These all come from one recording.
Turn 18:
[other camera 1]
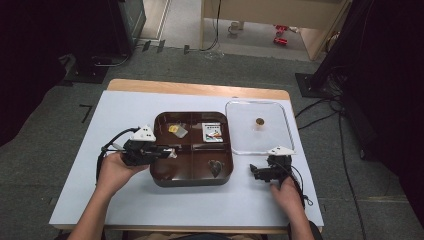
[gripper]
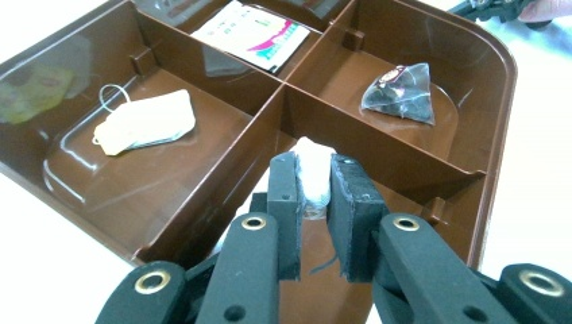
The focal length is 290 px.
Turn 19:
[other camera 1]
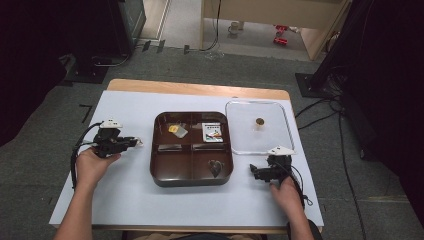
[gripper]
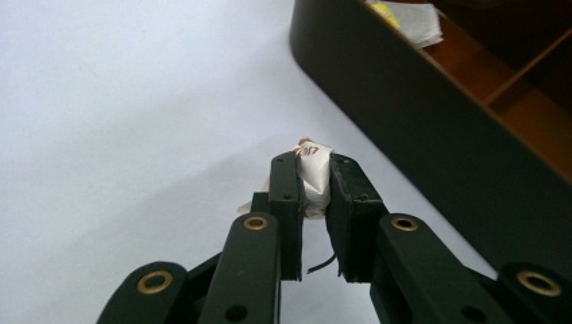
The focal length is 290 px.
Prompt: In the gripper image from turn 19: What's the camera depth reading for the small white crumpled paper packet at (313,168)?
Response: 10.1cm

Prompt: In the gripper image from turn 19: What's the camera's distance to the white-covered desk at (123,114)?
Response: 15.6cm

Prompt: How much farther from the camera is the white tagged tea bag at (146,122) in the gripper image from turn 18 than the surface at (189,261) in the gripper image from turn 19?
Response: 7.4cm

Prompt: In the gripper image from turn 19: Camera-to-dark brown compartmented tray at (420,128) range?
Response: 13.2cm

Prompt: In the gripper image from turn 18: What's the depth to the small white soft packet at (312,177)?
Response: 10.1cm

